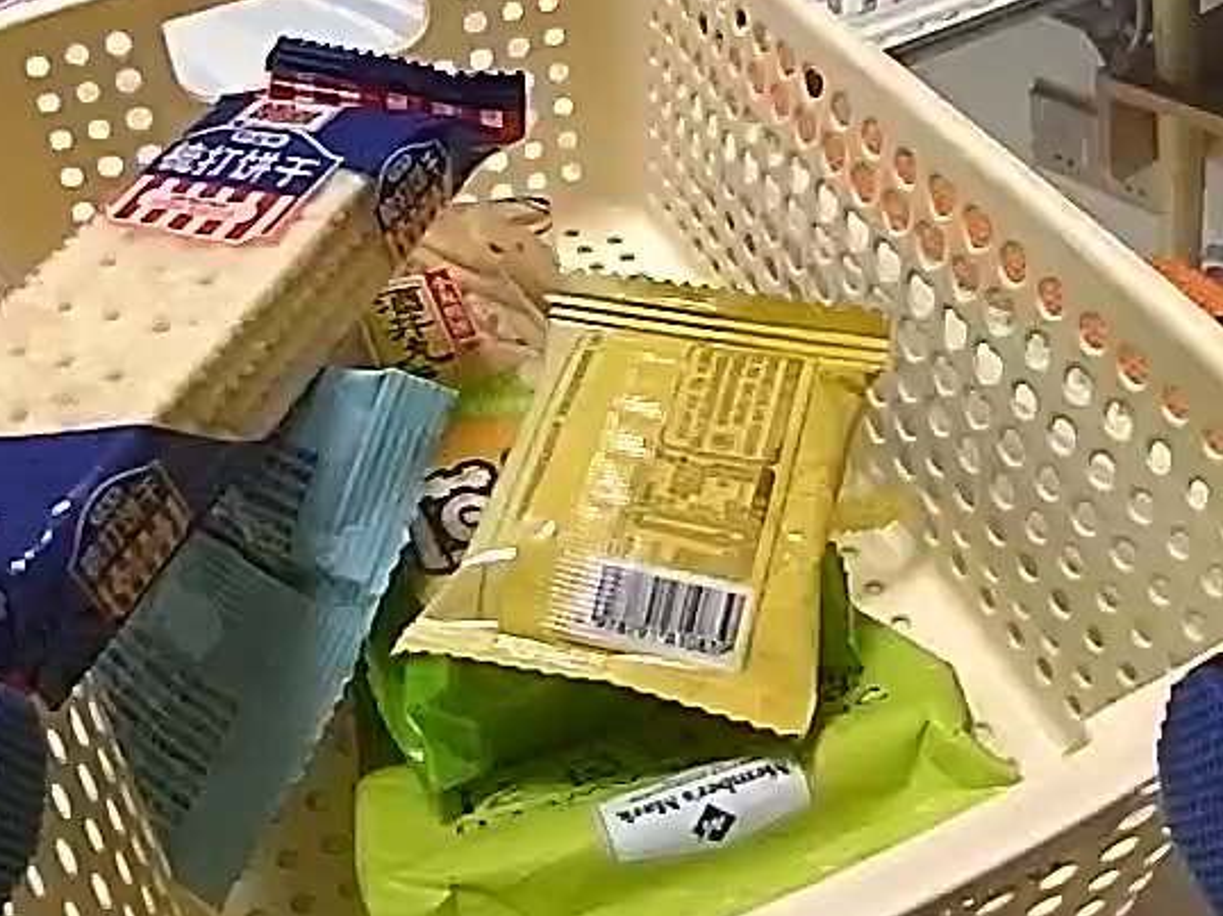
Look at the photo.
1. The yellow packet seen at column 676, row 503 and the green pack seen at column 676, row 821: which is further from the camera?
The yellow packet
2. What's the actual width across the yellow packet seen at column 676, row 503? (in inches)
Approximately 1.9 in
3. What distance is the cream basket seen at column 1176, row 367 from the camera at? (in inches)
Approximately 8.0 in
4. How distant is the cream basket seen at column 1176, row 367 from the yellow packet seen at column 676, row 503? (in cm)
Approximately 8.2 cm
